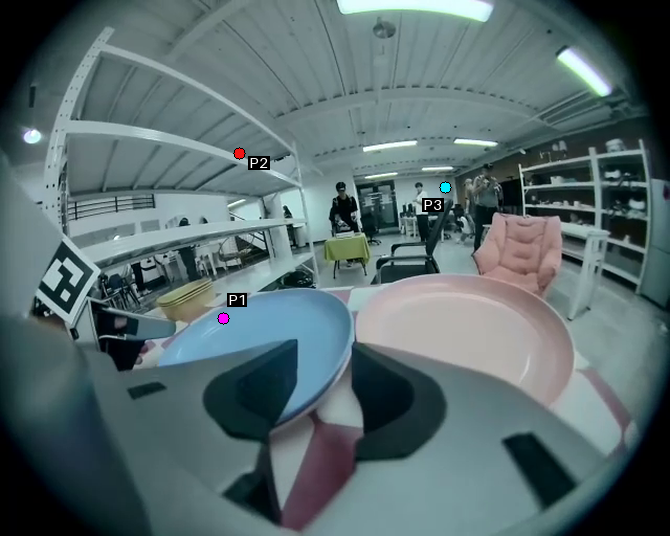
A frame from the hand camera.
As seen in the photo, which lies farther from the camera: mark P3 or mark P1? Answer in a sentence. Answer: Given mark P3 and mark P1, the farther one from the lens is mark P3.
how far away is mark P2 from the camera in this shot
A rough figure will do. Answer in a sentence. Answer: The estimated depth of mark P2 from the camera is 1.3 m.
